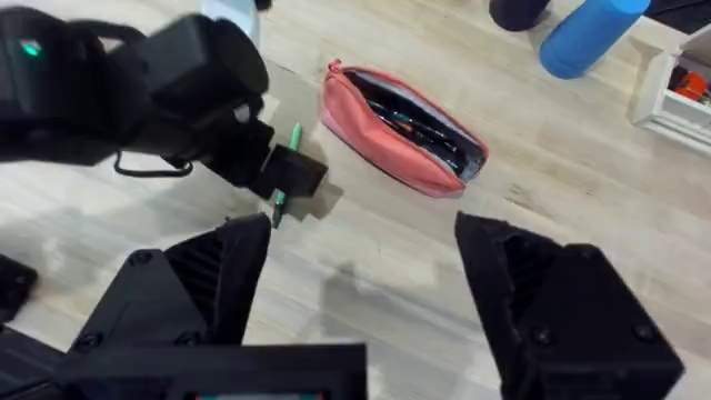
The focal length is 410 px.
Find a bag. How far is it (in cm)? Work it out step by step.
Pixel: (396, 128)
Endpoints: (325, 78), (469, 180)
Span in pixels = sqrt((469 - 325)^2 + (180 - 78)^2) = 176 px
Physical span: about 22.5 cm
Depth = focal length * physical span / span in pixels = 410 * 22.5 / 176 = 52.4 cm
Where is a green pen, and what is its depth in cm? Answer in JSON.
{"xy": [280, 203], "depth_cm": 53.4}
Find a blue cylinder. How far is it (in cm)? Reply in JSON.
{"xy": [596, 23], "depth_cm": 49.4}
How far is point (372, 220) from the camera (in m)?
0.546
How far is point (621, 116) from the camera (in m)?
0.593
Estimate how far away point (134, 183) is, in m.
0.538
